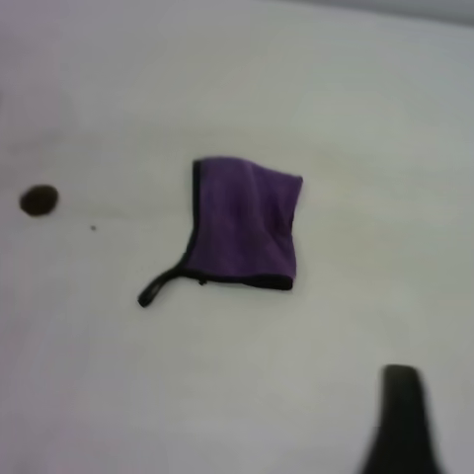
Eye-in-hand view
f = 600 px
In the real world, how wide is the stain located at 39,200? (in centimetres)
around 3 centimeters
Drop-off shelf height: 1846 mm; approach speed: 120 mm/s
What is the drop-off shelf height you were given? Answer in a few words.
1846 mm
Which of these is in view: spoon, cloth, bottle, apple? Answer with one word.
Cloth
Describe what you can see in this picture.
A purple cloth with dark edging and a loop lies on a pale surface, with a dark brown round spot to its left and a blurry dark shape at the bottom right.
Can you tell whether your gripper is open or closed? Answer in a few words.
No, can't tell from this view
